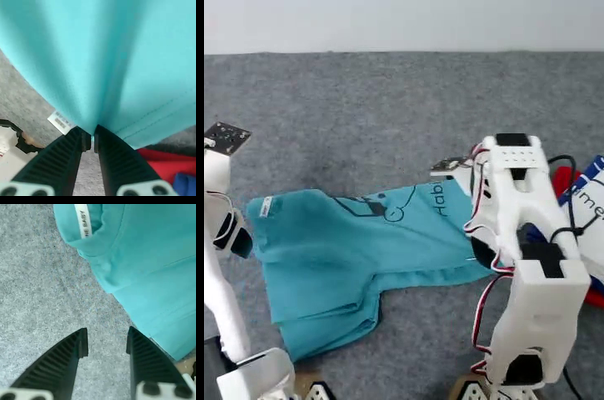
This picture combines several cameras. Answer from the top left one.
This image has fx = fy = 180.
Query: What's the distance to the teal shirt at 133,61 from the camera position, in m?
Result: 0.104 m
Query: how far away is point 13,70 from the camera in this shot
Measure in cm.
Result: 15.4 cm
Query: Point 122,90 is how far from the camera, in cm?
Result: 11.9 cm
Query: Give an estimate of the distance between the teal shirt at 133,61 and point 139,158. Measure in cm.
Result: 5.3 cm
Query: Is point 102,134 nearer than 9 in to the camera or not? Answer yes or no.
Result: yes
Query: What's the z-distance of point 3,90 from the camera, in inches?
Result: 7.0 in
